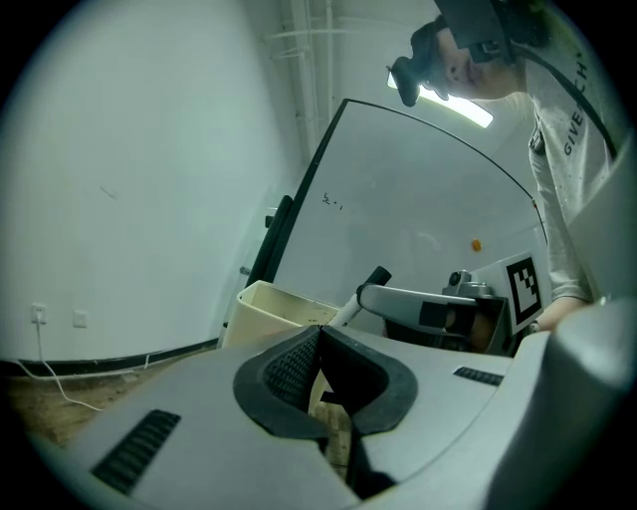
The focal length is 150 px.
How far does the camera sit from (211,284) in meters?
1.41

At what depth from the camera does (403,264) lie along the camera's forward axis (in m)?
0.26

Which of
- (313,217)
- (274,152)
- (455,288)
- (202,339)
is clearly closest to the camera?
(455,288)

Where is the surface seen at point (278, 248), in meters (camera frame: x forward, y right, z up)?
(0.254, -0.069, 0.009)

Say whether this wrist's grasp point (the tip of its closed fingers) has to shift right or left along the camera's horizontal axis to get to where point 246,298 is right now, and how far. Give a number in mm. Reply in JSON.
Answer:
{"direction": "left", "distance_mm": 91}

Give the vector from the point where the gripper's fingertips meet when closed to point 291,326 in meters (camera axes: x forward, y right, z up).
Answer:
(0.019, -0.033, -0.013)

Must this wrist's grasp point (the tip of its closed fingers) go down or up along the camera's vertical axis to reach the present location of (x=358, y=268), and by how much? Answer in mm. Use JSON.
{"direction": "up", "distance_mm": 28}

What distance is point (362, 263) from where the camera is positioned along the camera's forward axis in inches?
10.22

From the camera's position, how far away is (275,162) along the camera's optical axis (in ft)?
6.41

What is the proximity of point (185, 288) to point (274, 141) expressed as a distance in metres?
2.06

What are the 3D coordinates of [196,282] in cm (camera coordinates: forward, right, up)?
(120.5, -117.0, -27.5)

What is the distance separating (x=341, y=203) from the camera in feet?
0.96

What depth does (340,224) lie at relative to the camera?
0.28 m

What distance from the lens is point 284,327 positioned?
0.13 metres

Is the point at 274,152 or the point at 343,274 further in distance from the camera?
the point at 274,152

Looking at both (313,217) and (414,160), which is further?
(414,160)

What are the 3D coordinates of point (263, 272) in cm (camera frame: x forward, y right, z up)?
(23.9, -9.1, -3.1)

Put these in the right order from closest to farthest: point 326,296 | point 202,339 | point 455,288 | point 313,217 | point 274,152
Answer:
point 455,288 → point 326,296 → point 313,217 → point 202,339 → point 274,152

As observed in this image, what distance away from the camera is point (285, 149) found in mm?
2088

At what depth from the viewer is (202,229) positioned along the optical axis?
1.16 meters

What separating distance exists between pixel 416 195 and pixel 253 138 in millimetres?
1856

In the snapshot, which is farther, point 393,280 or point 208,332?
point 208,332

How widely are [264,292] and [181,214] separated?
50.39 inches

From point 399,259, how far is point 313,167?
27.0cm

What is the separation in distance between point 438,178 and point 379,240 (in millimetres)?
311

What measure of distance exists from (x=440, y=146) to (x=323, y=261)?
0.63m

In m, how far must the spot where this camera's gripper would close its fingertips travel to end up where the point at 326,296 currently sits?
0.13
